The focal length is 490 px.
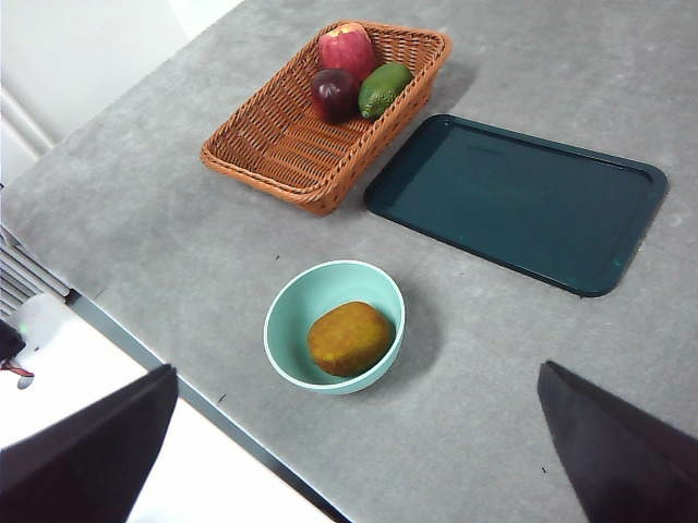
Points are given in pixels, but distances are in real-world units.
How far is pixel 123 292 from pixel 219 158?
0.187m

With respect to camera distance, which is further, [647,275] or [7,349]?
[7,349]

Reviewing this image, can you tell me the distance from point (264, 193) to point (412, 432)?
0.335m

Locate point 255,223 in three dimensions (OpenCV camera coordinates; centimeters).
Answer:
(-11.7, -4.2, 56.6)

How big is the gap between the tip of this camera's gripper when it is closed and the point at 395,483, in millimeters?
284

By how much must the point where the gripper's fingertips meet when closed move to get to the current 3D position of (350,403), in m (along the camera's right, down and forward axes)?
(-0.007, 0.092, 0.292)

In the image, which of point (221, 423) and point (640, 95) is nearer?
point (221, 423)

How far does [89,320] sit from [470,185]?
436 millimetres

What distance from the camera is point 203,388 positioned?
456 millimetres

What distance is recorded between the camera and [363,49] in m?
0.611

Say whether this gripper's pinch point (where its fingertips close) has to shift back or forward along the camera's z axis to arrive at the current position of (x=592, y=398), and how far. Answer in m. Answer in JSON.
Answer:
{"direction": "back", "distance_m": 0.023}

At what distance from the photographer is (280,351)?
1.351ft

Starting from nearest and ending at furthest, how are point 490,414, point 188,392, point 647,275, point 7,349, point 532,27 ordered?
point 490,414
point 647,275
point 188,392
point 7,349
point 532,27

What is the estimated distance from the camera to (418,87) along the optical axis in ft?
1.807

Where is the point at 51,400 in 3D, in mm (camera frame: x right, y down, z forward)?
(-298, 137, 482)

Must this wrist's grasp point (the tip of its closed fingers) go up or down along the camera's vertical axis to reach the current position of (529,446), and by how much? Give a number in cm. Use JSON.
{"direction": "down", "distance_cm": 10.7}

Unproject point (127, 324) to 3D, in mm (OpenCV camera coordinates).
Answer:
(-243, 68, 521)

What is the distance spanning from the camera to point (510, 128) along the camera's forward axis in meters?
0.559

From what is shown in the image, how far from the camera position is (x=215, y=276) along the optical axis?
0.533m

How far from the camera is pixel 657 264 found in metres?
0.423

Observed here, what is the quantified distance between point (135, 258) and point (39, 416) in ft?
0.624

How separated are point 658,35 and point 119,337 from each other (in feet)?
2.327

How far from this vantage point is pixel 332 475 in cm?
38.3

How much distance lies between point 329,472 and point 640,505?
33.2 cm

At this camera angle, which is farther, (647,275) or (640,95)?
(640,95)

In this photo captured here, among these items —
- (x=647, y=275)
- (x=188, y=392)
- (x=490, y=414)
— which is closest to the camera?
(x=490, y=414)

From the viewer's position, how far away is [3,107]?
125.2 cm
